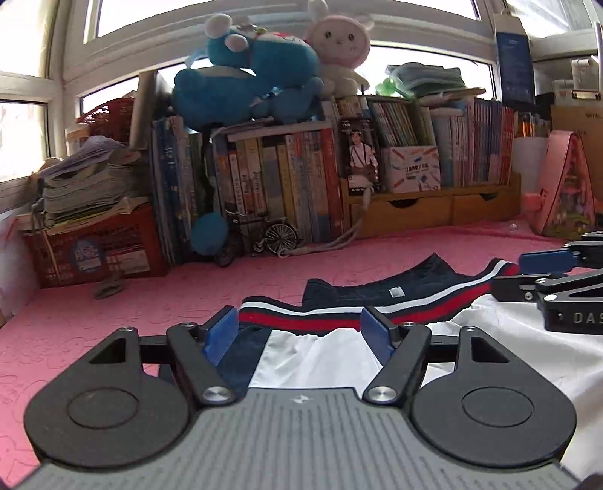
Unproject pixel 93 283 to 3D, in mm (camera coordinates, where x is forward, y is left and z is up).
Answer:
(460, 426, -81)

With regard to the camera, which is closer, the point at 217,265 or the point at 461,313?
the point at 461,313

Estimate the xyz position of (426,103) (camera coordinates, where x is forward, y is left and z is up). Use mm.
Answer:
(541, -287, 321)

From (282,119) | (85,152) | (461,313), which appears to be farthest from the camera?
(282,119)

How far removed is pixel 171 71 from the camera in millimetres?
578

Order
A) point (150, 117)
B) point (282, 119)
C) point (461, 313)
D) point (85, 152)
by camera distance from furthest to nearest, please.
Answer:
point (282, 119), point (150, 117), point (85, 152), point (461, 313)

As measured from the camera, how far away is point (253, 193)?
53.8 cm

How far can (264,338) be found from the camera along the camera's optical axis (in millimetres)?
214

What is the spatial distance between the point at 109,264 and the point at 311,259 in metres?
0.41

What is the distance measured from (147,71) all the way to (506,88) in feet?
2.77

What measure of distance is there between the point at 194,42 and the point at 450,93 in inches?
25.17

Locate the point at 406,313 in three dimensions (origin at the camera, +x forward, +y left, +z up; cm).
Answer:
(24.3, -9.8, -6.4)

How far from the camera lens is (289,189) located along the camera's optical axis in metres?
0.55

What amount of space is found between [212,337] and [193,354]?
1.06 inches

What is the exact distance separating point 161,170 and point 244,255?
0.751ft

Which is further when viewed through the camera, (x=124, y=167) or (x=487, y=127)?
(x=487, y=127)

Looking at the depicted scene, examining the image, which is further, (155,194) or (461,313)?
(155,194)

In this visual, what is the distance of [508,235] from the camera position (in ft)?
1.56

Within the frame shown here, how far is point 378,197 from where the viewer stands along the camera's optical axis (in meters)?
0.54

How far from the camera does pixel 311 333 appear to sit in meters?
0.22

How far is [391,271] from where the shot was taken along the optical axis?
41.2cm

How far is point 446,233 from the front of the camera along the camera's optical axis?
21.03 inches

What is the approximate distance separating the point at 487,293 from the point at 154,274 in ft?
1.75
